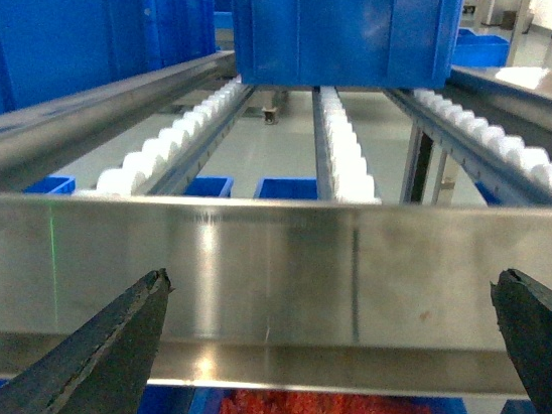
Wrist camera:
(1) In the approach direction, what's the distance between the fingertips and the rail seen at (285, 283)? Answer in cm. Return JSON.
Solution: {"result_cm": 6.0}
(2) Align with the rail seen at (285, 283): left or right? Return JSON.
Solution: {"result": "left"}
